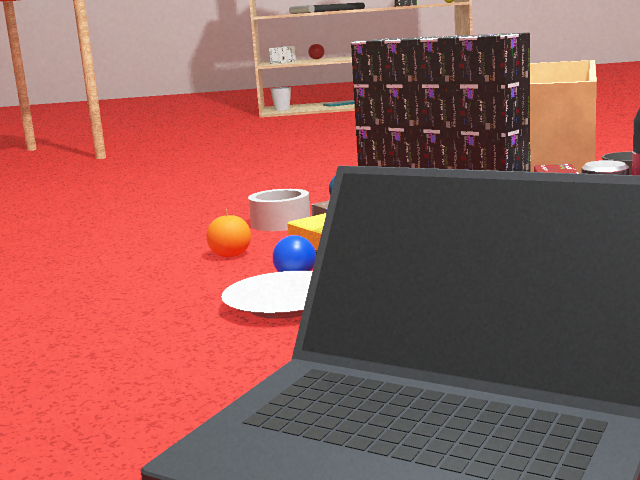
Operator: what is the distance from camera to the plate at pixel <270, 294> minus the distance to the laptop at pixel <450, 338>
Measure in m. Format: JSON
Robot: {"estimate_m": 0.280}
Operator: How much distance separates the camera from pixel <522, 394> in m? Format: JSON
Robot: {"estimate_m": 0.675}
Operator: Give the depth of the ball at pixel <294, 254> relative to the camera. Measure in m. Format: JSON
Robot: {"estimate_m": 1.033}
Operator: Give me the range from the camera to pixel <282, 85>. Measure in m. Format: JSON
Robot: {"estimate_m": 4.138}
